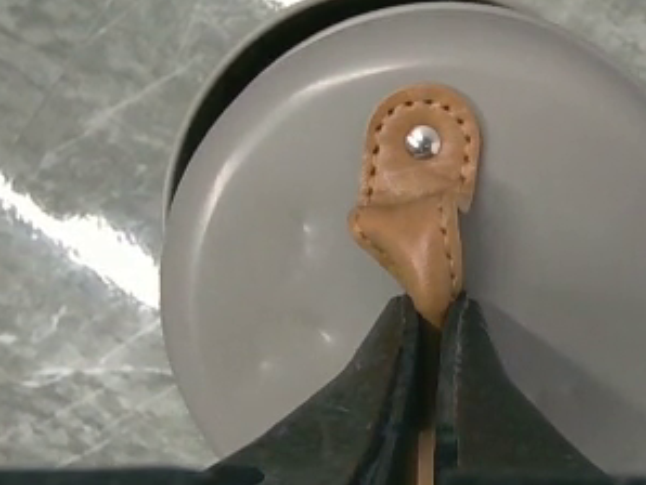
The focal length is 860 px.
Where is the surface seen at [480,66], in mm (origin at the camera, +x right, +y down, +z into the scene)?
(26, -30, 140)

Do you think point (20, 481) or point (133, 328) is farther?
point (133, 328)

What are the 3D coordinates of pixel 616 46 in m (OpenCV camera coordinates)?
(0.113, -0.076, 0.315)

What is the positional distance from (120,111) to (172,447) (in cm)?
13.8

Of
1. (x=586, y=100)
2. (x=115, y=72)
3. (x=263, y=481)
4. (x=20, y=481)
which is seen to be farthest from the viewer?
(x=115, y=72)

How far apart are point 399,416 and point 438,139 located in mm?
58

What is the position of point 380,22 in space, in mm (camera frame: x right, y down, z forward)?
(10, -38, 147)

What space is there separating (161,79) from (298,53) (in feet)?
0.67

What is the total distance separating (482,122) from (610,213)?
27 millimetres

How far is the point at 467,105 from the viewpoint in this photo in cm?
13.9

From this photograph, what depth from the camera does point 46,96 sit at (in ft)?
1.16

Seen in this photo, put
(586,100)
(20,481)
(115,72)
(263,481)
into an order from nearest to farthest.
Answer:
1. (20,481)
2. (263,481)
3. (586,100)
4. (115,72)

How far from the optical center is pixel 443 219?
132mm

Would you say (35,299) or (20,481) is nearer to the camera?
(20,481)

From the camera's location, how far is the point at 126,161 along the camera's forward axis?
35.1 cm

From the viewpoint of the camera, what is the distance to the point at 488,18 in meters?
0.14

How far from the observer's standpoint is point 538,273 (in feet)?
0.47

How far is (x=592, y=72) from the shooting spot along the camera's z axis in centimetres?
14.0

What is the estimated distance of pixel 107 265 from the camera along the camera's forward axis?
359 mm

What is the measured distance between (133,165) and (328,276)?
0.712 ft

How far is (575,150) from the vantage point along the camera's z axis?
0.14m

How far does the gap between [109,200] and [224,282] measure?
21.1 centimetres

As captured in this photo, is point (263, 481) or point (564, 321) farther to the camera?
point (564, 321)
